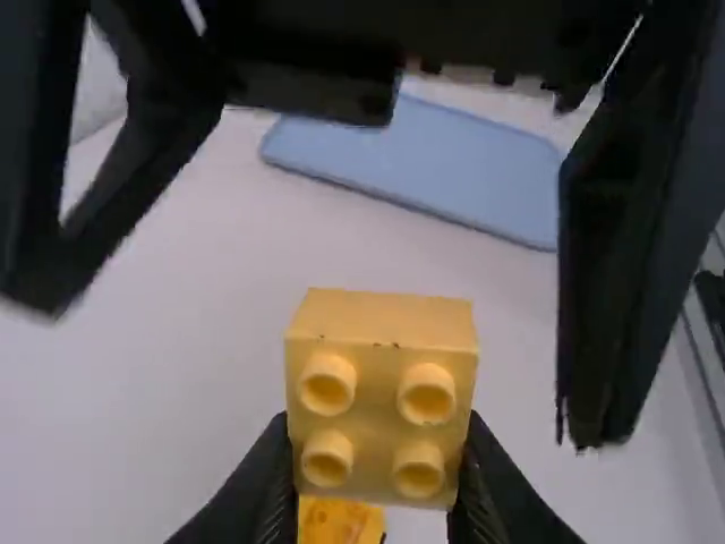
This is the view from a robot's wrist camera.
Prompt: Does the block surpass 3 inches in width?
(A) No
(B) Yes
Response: A

